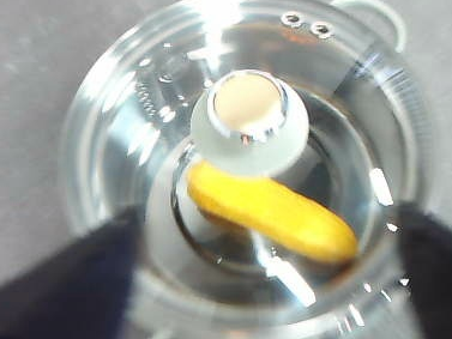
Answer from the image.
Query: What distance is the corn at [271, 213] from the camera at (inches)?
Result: 14.9 inches.
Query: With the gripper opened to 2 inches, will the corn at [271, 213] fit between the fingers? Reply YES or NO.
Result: YES.
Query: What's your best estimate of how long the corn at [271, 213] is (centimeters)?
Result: 13.1 centimeters.
